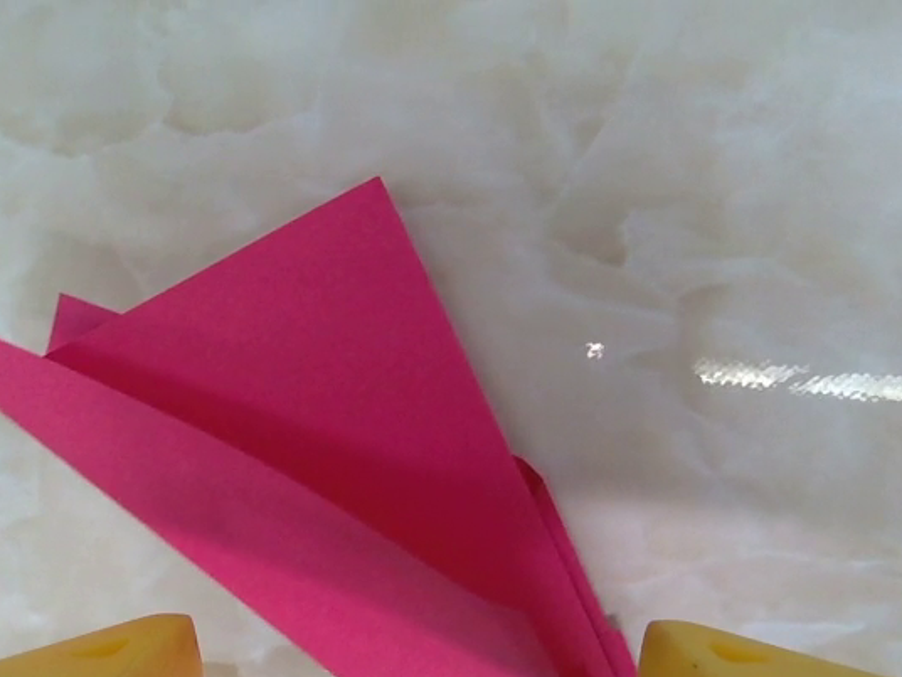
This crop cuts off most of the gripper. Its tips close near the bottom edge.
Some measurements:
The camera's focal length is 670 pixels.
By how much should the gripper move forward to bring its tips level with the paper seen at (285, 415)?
0.04 m.
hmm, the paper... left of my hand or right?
Left.
